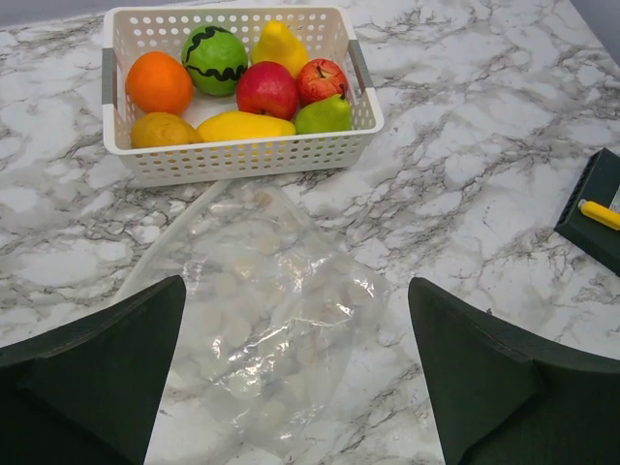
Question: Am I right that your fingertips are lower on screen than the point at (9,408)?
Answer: no

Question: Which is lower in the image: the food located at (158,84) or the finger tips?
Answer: the finger tips

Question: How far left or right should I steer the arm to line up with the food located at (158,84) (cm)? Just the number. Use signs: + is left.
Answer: +16.8

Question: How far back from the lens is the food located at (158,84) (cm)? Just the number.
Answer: 42.5

